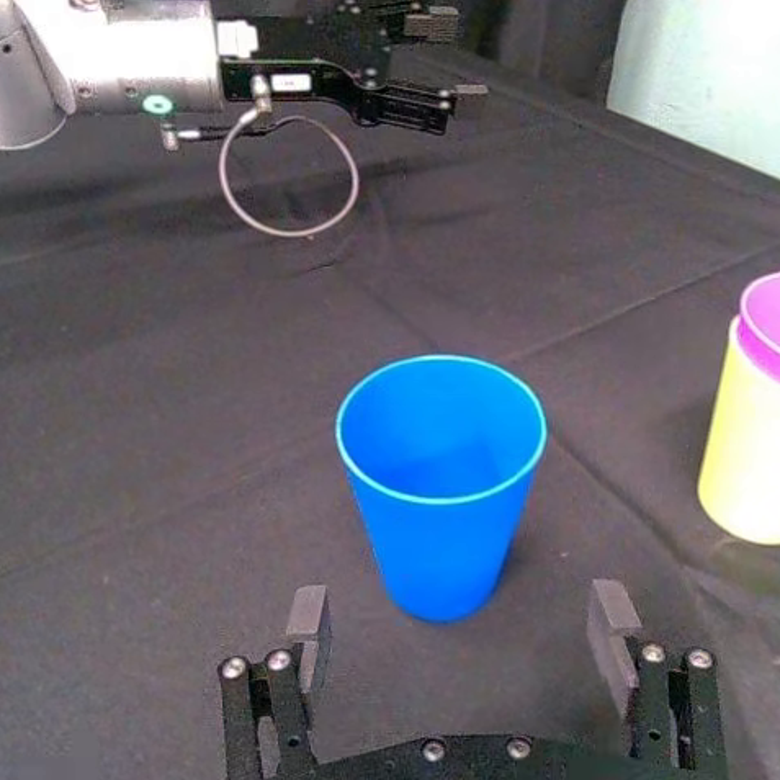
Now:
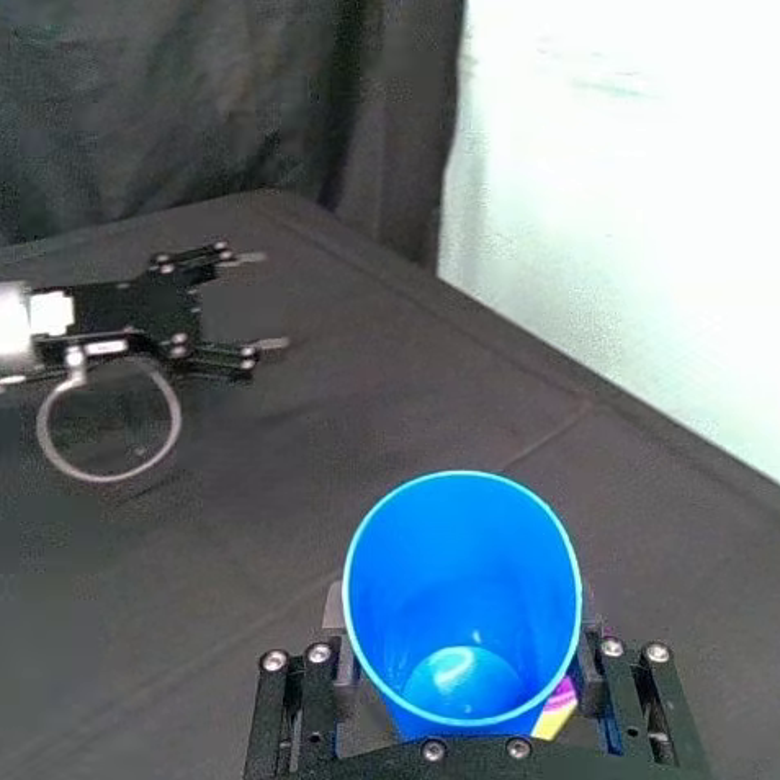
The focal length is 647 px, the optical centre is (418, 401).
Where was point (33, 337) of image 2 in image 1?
[219, 60]
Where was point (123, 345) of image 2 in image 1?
[309, 83]
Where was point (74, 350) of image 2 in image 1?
[260, 79]
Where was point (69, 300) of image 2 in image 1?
[253, 29]
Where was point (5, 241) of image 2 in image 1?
hidden
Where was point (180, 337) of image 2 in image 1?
[372, 71]
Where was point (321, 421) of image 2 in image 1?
[500, 220]
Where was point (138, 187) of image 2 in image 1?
hidden
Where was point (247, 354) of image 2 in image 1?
[444, 96]
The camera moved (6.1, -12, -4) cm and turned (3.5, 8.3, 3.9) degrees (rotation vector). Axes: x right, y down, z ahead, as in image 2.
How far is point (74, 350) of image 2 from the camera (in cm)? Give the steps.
Match in image 1: (260, 79)
Lens distortion: small
With the camera's turn undone = (260, 79) rotated by (-3.5, -8.3, -3.9) degrees = (141, 127)
Disparity in y = 127 - 350 = -223 px
Pixels from centre = 127 - 401 = -274 px
Depth = (focal length * move down - pixels from centre * move ahead) / disparity = (647 * (-12) - (-274) * (-4)) / (-223) = (-7764 - 1096) / (-223) = -8860 / (-223) = 39.7 cm
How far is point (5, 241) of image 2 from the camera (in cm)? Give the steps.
Match in image 1: hidden, so can't triangulate
Estimated depth ≈ 74.7 cm
